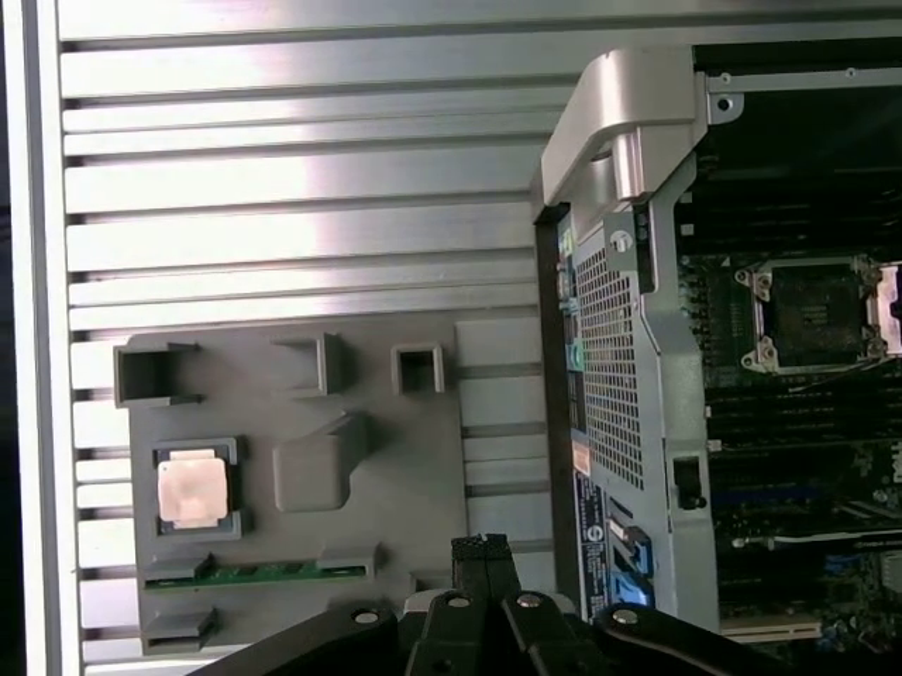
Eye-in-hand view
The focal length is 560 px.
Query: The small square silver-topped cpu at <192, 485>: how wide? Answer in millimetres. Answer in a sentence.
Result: From the image, the width of the small square silver-topped cpu at <192, 485> is estimated at 44 mm.
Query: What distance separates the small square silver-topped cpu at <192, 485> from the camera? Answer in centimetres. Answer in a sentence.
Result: Seen from the camera, the small square silver-topped cpu at <192, 485> lies at a depth of 35.1 cm.
